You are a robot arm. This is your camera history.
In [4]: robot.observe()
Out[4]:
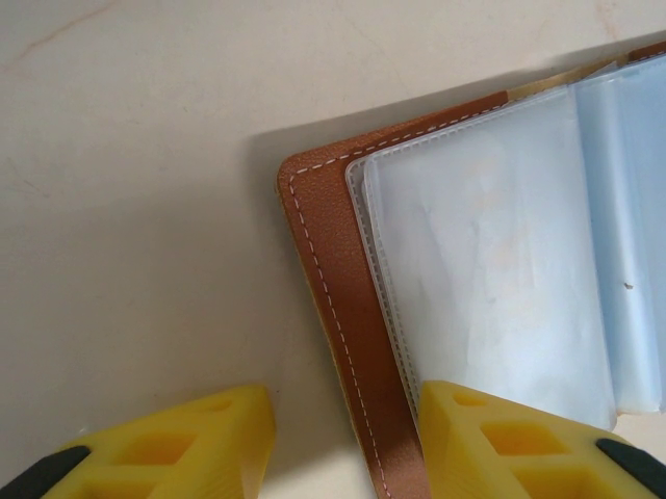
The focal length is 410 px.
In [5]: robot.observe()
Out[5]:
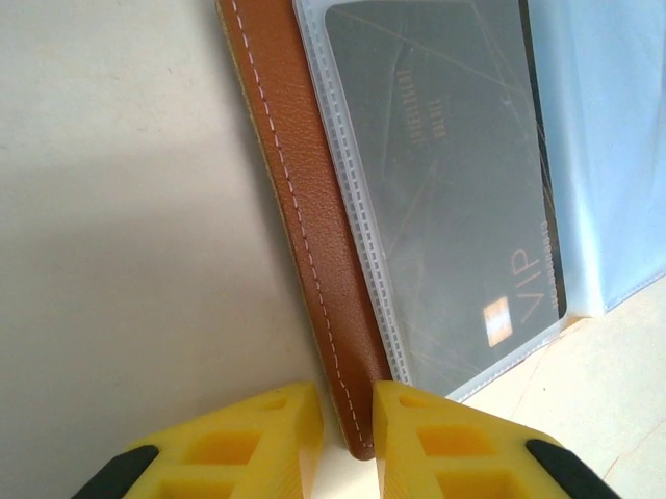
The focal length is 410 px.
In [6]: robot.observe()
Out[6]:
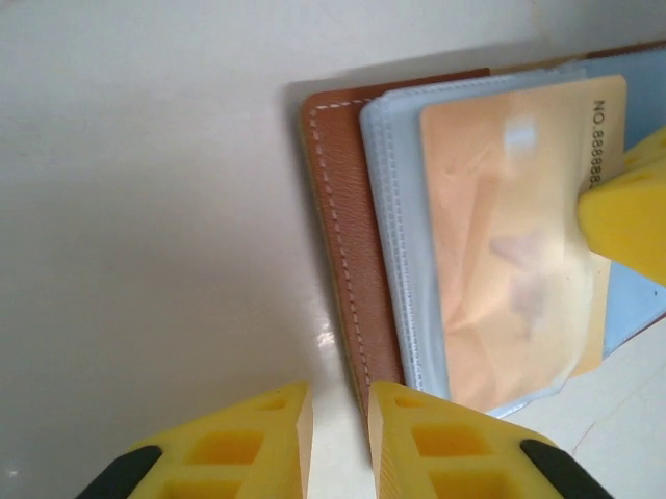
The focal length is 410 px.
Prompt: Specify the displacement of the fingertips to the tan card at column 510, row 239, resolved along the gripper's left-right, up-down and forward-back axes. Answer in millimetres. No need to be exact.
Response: Right by 45 mm / up by 28 mm / forward by 29 mm.

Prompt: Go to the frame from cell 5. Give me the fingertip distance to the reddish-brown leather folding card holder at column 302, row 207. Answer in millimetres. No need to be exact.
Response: Approx. 46 mm.

